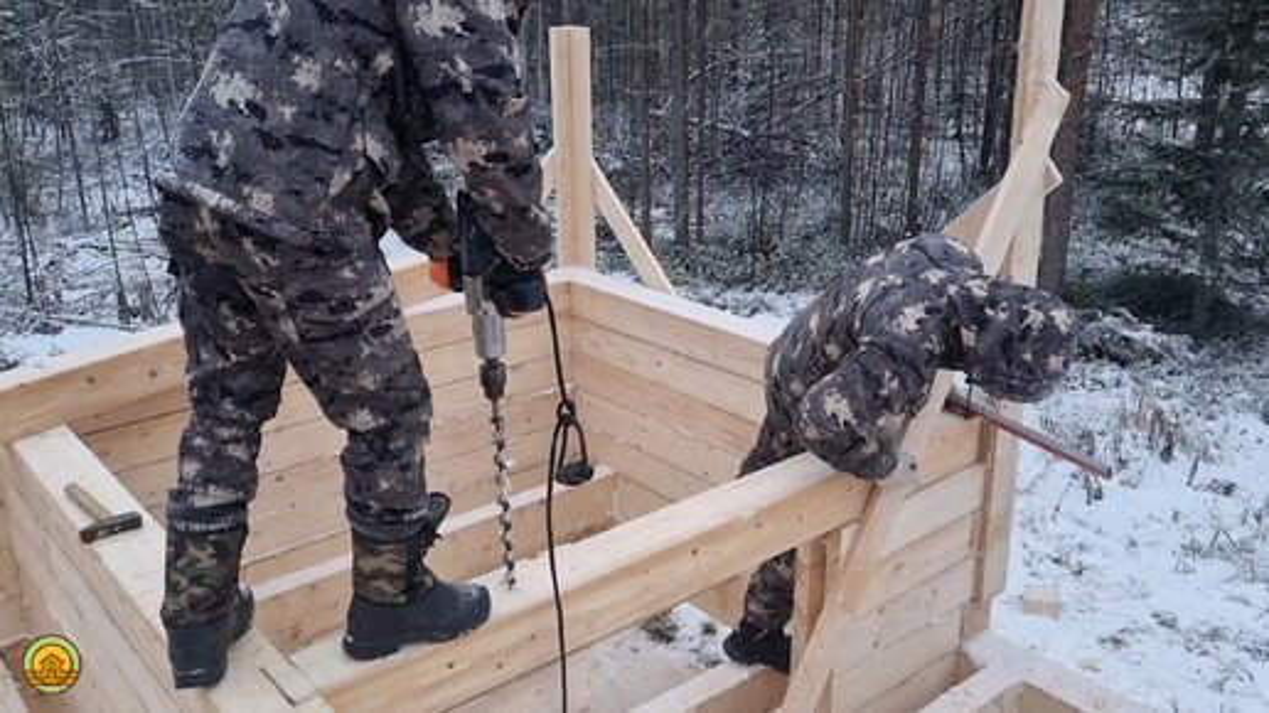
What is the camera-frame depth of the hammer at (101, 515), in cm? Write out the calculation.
Edge pixels: (78, 535), (141, 516)
Physical size parallel to the image plane ≈ 15.2 cm
Size in pixels = √((141 - 78)² + (535 - 516)²) = 66 px
Focal length ≈ 1030 px
Depth = focal length · physical size / size in pixels = 1030 · 15.2 / 66 = 237.2 cm
